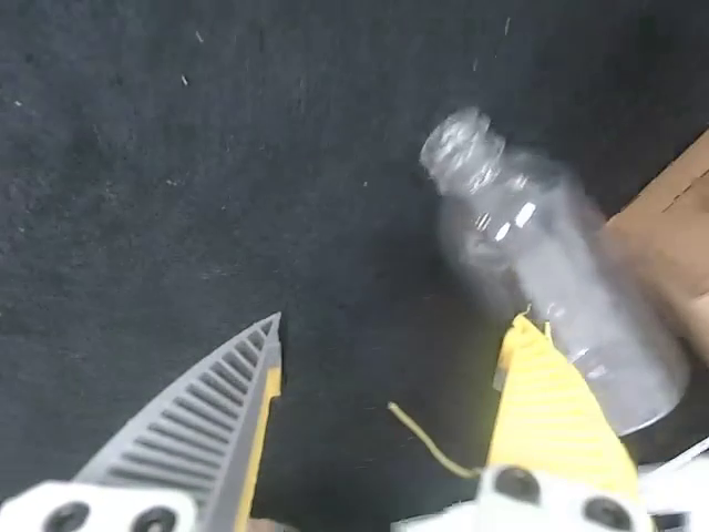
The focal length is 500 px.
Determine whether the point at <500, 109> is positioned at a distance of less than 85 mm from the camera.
No.
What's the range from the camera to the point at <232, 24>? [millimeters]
140
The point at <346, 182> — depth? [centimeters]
16.0
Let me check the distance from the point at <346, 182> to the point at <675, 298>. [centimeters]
9.9
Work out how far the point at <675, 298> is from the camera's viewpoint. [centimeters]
13.8
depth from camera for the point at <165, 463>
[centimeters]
8.4
